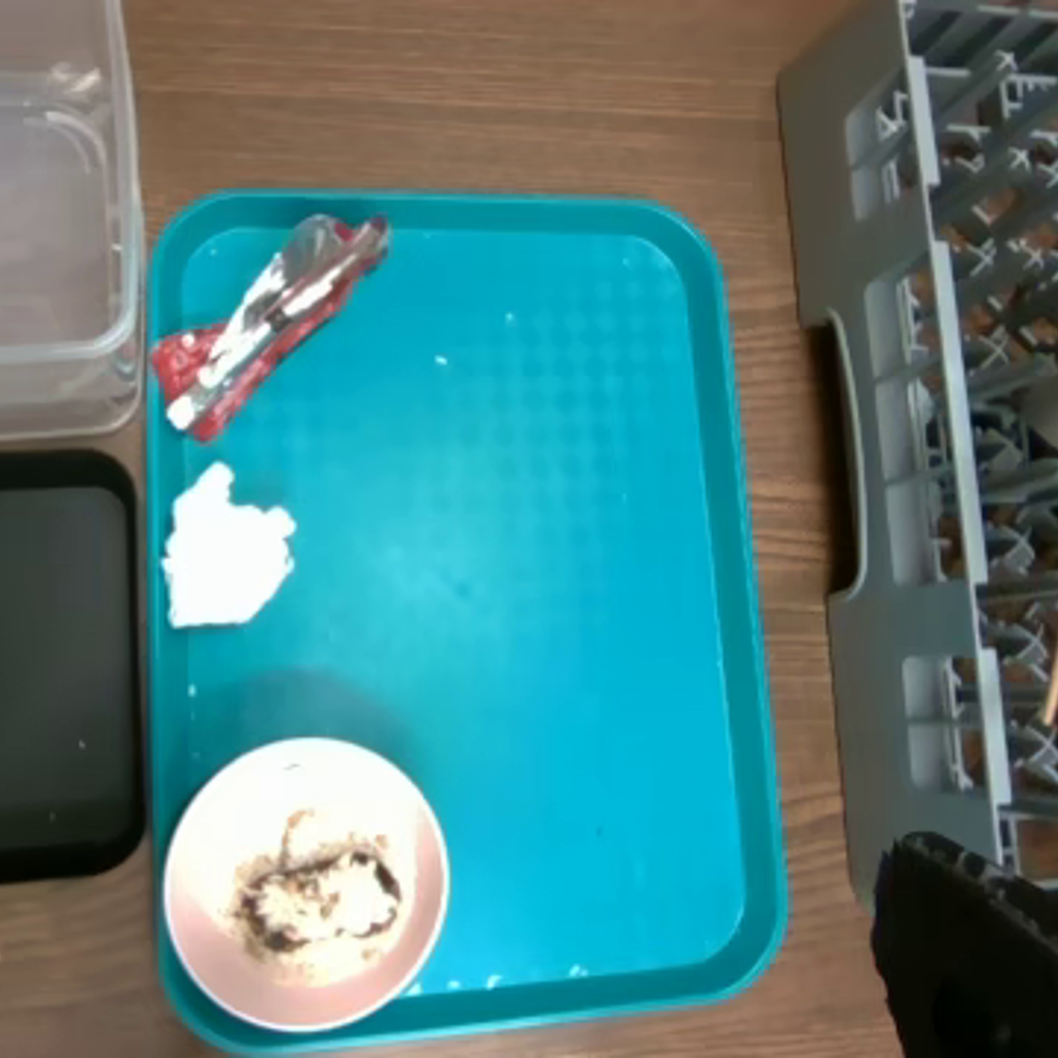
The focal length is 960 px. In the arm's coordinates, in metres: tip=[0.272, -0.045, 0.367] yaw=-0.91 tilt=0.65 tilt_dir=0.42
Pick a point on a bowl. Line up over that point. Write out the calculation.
Bowl: pixel (321, 777)
Where the gripper would land: (288, 740)
Gap right in the picture ≈ 0.016 m
Gap up in the picture ≈ -0.017 m
Picture right, in the arm's axes = (cos(yaw), sin(yaw)) = (cos(-0.91), sin(-0.91)) = (0.614, -0.790)
Picture up, in the arm's axes = (-sin(yaw), cos(yaw)) = (0.790, 0.614)
Move = gap right × picture right + gap up × picture up = 0.016 × (0.614, -0.790) + (-0.017) × (0.790, 0.614) = (-0.004, -0.023) m
Target = tip + move = (0.272, -0.045) + (-0.004, -0.023) = (0.268, -0.068) m
Distance to move = √((-0.004)² + (-0.023)²) = 0.023 m
Lined up already (within 0.02 m)? 0.023 ≥ 0.02, so no
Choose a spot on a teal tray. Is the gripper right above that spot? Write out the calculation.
Teal tray: pixel (504, 633)
Where the gripper would land: (288, 740)
Gap right in the picture ≈ 0.108 m
Gap up in the picture ≈ 0.052 m
Picture right, in the arm's axes = (cos(yaw), sin(yaw)) = (cos(-0.91), sin(-0.91)) = (0.614, -0.790)
Picture up, in the arm's axes = (-sin(yaw), cos(yaw)) = (0.790, 0.614)
Move = gap right × picture right + gap up × picture up = 0.108 × (0.614, -0.790) + 0.052 × (0.790, 0.614) = (0.107, -0.053) m
Target = tip + move = (0.272, -0.045) + (0.107, -0.053) = (0.379, -0.098) m
Distance to move = √(0.107² + (-0.053)²) = 0.119 m
Lined up (within 0.02 m)? 0.119 ≥ 0.02, so no
